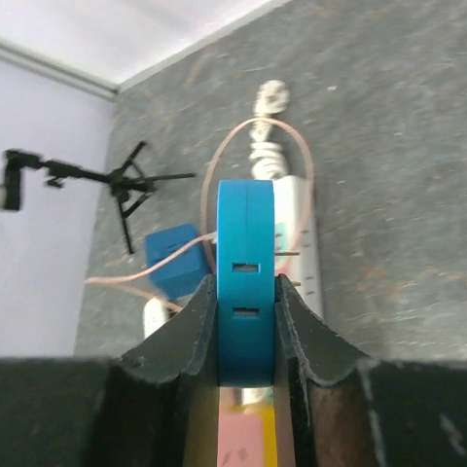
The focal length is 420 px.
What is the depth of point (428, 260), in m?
0.305
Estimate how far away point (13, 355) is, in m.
0.800
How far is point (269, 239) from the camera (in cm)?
11.9
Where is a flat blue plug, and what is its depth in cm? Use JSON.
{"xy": [245, 244], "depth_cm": 11.9}
